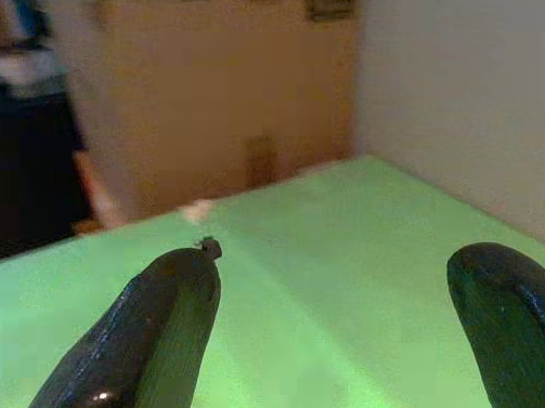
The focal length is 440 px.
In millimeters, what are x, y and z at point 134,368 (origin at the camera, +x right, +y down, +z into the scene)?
(-19, 23, 61)

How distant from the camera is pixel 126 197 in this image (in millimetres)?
551

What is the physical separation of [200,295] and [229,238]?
14.19 inches

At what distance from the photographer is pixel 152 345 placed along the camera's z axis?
6.4 centimetres

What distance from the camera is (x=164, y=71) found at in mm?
459

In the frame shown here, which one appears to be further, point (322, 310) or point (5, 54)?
point (5, 54)

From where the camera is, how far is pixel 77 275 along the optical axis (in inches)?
15.72

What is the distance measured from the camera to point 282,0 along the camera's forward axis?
488 mm

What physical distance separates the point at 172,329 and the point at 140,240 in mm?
392

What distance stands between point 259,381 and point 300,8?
401 mm

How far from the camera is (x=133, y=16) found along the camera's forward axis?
42.2 centimetres

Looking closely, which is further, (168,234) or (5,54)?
(5,54)

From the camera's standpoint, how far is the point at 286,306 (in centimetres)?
36.0

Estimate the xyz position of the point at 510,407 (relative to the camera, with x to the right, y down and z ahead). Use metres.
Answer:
(0.042, 0.036, 0.073)

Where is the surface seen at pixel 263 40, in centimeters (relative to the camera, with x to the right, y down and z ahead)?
(-0.9, -18.1, 49.8)

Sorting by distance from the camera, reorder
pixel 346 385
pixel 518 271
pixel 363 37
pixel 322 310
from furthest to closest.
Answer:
pixel 363 37 → pixel 322 310 → pixel 346 385 → pixel 518 271

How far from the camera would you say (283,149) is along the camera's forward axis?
58.1cm

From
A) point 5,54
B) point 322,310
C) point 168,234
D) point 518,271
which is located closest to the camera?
point 518,271

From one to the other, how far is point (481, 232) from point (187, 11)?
1.229 feet

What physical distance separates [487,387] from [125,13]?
43.3cm

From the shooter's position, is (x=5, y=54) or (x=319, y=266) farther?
(x=5, y=54)

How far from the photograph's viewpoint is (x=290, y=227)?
0.463m

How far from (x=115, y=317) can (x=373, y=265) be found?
35.8 centimetres
